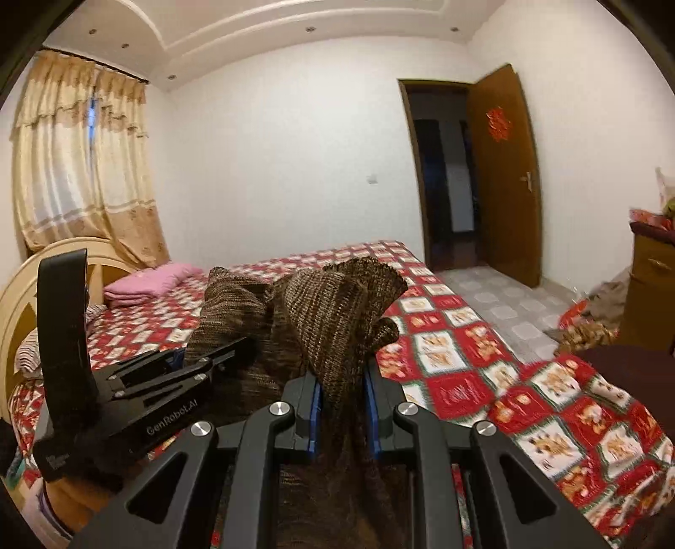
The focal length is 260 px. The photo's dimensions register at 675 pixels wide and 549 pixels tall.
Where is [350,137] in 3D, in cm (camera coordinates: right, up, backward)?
(10.3, 138.8, -205.7)

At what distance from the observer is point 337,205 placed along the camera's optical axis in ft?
7.411

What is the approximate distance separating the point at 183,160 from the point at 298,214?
1.275 meters

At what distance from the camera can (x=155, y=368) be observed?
157mm

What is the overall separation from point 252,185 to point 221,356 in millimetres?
2336

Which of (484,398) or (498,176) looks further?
(498,176)

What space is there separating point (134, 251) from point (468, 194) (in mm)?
4391

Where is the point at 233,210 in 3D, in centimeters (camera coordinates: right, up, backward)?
(-96.5, 73.5, -215.9)

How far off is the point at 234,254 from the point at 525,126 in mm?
2802

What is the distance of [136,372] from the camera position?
0.468ft

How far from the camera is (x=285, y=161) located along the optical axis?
6.847 feet

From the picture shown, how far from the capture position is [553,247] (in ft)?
5.059

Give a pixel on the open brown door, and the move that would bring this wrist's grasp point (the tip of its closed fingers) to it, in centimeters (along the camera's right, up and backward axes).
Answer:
(502, 169), offset (149.5, 115.1, -171.1)

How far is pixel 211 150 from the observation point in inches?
76.18

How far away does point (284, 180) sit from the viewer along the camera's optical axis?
2145 millimetres

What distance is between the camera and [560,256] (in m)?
1.460

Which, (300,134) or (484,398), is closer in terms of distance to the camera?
(484,398)

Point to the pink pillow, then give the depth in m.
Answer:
[148, 280], 1.277 m

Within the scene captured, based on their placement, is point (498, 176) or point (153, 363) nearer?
point (153, 363)

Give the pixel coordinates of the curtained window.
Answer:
[84,161]
